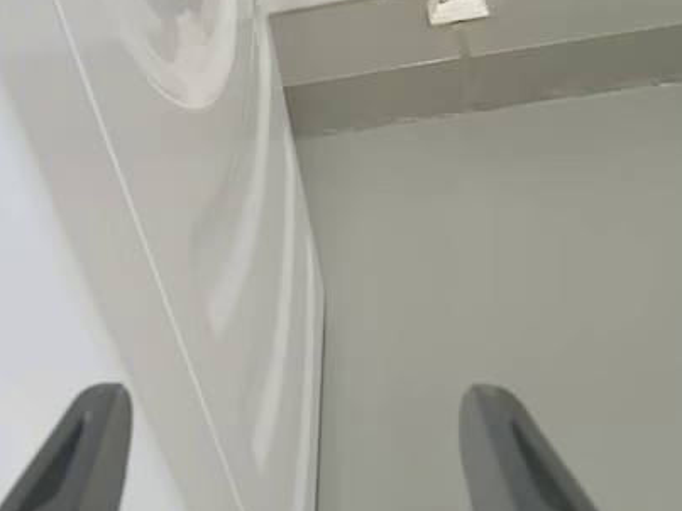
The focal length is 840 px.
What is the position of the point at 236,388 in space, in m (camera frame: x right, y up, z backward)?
(-0.046, -0.061, -0.366)

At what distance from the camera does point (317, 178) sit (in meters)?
0.911

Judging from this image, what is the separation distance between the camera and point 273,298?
484mm

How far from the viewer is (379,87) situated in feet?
3.026

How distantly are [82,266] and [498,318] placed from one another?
513 mm

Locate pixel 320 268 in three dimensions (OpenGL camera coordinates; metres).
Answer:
(-0.016, -0.014, -0.736)

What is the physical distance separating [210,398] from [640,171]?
0.635m

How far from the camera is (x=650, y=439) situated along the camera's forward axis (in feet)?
1.886

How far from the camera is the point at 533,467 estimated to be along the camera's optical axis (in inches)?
3.36

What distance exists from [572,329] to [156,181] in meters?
0.464

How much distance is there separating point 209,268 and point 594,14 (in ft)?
2.436

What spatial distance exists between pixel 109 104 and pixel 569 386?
0.466 meters

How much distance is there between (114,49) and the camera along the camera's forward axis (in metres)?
0.263

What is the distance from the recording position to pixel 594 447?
0.573 meters

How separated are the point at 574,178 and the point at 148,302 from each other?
65.6 cm

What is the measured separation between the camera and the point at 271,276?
494 mm

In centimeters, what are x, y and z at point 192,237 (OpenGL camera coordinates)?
(-5.8, 0.6, -32.9)

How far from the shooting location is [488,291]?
2.354 feet
